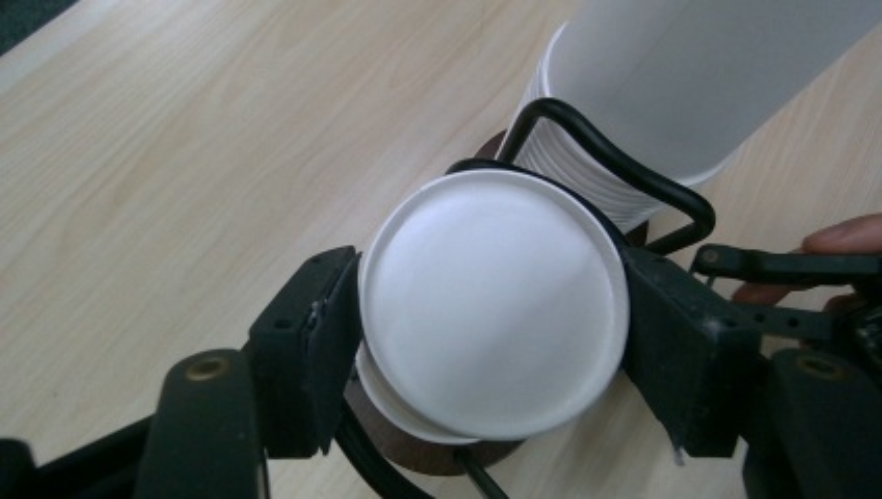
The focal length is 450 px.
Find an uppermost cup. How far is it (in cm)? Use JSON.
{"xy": [491, 302], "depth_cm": 8.8}
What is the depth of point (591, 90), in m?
0.132
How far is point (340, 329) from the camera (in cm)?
8.3
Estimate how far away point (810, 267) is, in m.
0.154
